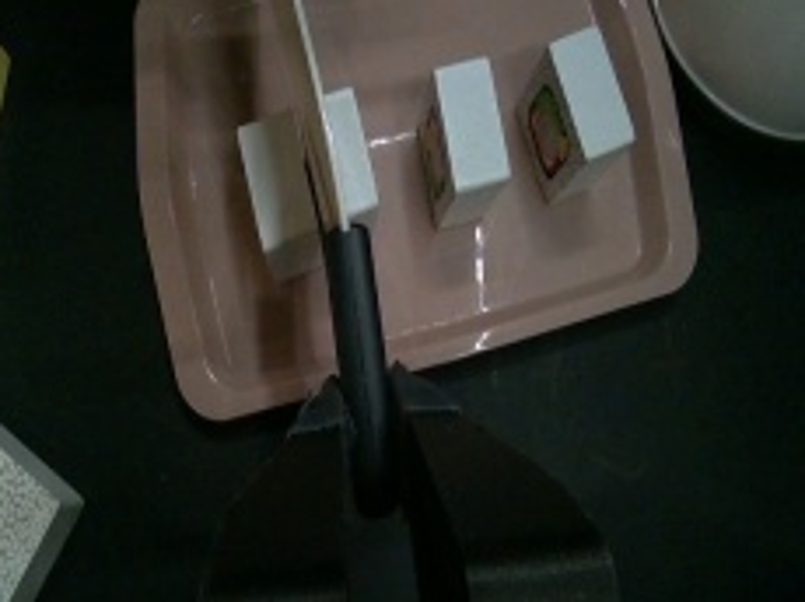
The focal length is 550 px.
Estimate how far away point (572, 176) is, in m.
0.22
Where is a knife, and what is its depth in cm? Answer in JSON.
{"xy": [348, 281], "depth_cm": 12.4}
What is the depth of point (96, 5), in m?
0.25
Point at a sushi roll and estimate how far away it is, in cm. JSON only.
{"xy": [278, 190], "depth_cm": 19.8}
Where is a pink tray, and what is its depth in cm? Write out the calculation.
Position in the image: (435, 341)
Edges: (141, 183), (665, 74)
Size in the image = sqrt((665 - 141)^2 + (183 - 74)^2) = 535 px
Real size: about 22.9 cm
Distance = focal length * real size / size in the image = 550 * 22.9 / 535 = 23.5 cm
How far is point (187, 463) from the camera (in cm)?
22.1
